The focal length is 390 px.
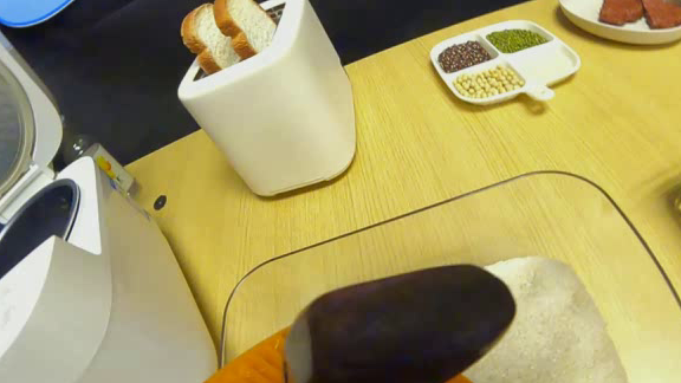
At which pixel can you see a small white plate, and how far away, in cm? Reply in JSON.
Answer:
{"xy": [624, 12], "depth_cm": 36.0}

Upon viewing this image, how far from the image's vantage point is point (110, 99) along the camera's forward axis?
1.821 ft

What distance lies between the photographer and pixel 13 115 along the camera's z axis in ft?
0.879

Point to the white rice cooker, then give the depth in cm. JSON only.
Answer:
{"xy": [80, 329], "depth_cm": 16.0}

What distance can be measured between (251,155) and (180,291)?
15.6 centimetres

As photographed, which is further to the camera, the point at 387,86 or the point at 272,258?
the point at 387,86

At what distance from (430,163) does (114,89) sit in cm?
54.0

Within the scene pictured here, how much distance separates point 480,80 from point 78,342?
0.452 metres

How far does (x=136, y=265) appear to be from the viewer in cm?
24.4

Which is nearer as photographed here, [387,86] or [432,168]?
[432,168]

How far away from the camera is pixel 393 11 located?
571mm

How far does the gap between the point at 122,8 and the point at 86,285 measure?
0.515m

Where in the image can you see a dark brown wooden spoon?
[400,335]

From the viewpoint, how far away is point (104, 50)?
0.491 metres

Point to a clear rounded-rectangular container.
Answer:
(627,239)

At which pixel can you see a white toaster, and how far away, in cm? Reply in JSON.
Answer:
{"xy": [276, 105], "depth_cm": 30.1}

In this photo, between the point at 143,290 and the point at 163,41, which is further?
the point at 163,41

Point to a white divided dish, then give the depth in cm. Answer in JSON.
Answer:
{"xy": [506, 63], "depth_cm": 39.2}

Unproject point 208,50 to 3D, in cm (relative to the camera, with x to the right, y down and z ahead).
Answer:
(-11.6, -13.9, 29.6)

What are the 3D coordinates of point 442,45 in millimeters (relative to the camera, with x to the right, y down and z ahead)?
(141, -223, 466)

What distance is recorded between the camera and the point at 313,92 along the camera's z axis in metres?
0.309

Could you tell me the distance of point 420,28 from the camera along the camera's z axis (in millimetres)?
603

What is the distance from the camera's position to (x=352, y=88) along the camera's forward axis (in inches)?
19.65
